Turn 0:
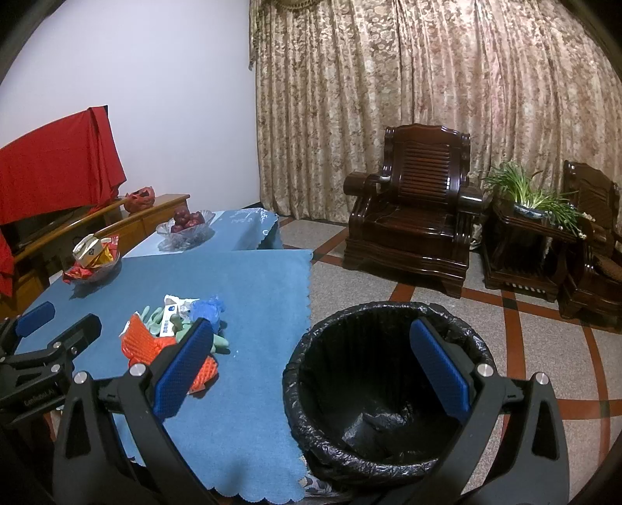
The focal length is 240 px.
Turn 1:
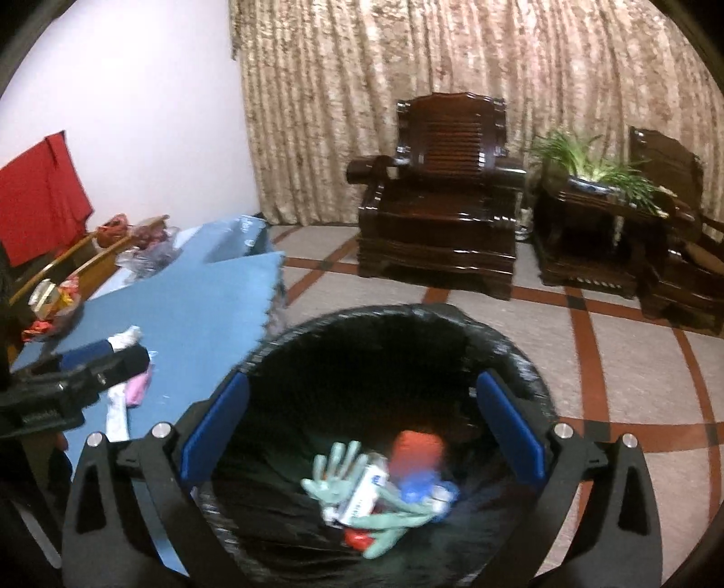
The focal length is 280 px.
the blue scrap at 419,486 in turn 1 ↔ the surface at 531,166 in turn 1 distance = 178 centimeters.
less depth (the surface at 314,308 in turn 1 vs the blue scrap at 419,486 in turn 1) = The blue scrap at 419,486 in turn 1.
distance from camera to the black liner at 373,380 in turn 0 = 48 centimeters.
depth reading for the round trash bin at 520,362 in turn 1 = 24 centimeters.
